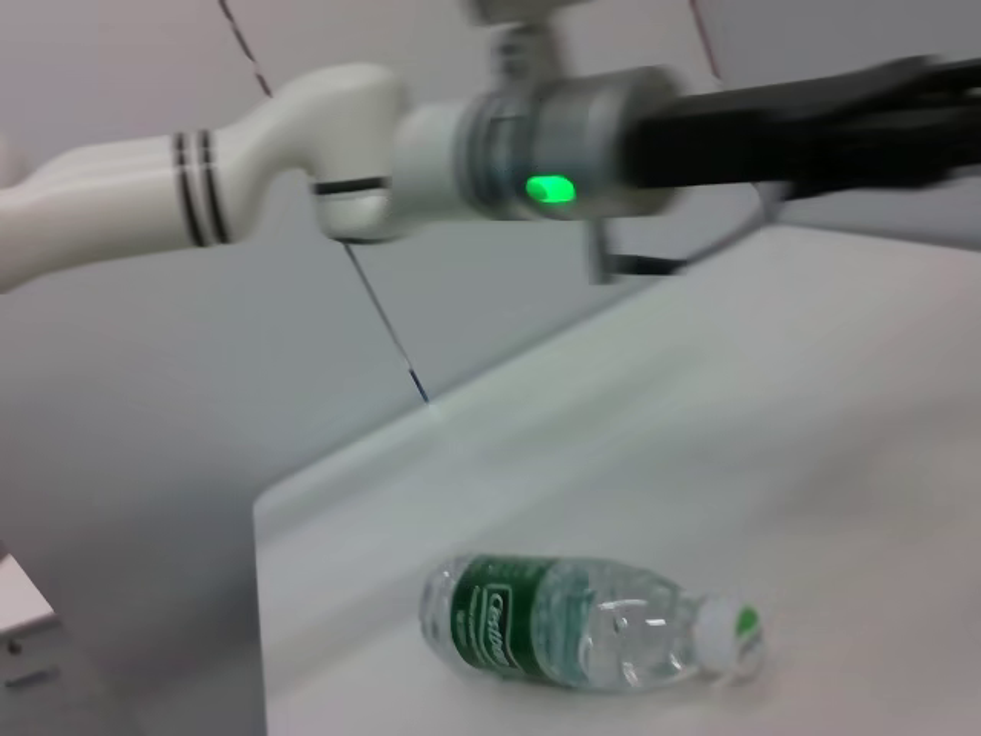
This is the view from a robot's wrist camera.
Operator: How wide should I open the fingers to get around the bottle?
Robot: 6.1 centimetres
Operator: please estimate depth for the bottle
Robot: 42.7 centimetres
